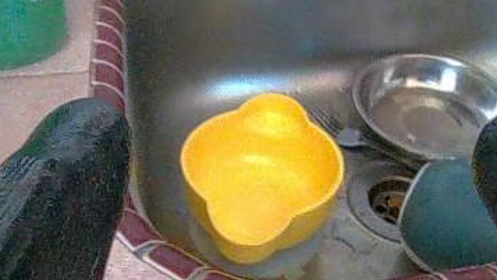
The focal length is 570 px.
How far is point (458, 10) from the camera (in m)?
0.507
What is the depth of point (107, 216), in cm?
8.9
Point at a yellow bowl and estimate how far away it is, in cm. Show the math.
Pixel: (258, 172)
Endpoints: (230, 111), (299, 250)
Size in pixels = √((299 - 230)² + (250 - 111)²) = 155 px
True size ≈ 10.8 cm
Distance from the camera = focal length · true size / size in pixels = 570 · 10.8 / 155 = 39.7 cm
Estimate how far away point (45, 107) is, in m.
0.239
